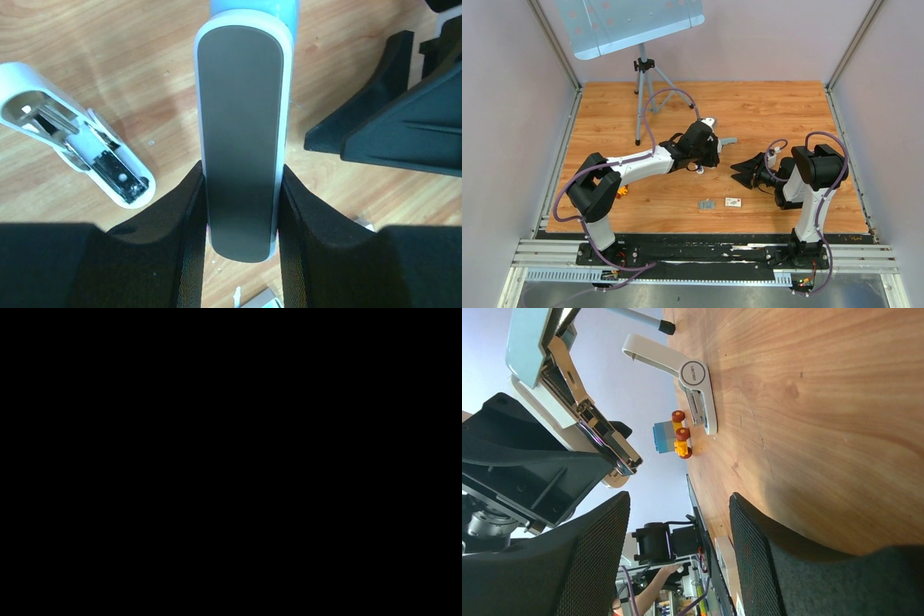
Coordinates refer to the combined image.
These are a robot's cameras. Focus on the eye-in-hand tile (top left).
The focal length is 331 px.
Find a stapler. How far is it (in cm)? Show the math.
Position in the image: (245, 132)
Endpoints: (197, 93), (289, 103)
Apparent size = sqrt((289 - 197)^2 + (103 - 93)^2) = 93 px
Real size ≈ 2.6 cm
Depth = focal length * real size / apparent size = 331 * 2.6 / 93 = 9.3 cm
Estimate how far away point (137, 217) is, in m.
0.084
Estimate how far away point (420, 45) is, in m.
0.253
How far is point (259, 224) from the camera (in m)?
0.123
